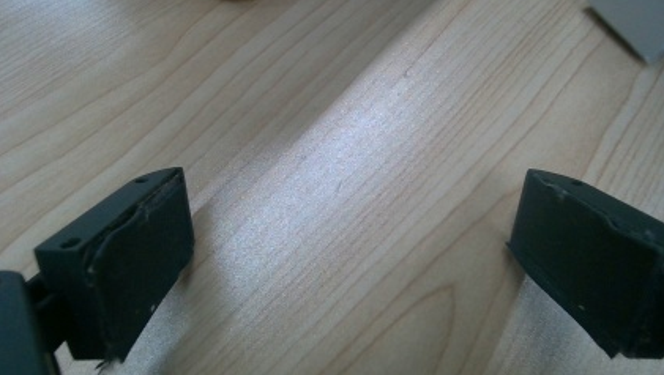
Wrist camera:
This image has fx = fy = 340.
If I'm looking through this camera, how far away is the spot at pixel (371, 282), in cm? It's 10 cm away.
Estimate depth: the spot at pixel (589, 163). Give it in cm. That's 11 cm.
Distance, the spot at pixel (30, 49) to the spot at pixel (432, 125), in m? 0.15 m
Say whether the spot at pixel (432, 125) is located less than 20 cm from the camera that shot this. yes
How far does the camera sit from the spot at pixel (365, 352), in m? Roughly 0.09 m.
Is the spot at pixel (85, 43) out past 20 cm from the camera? no
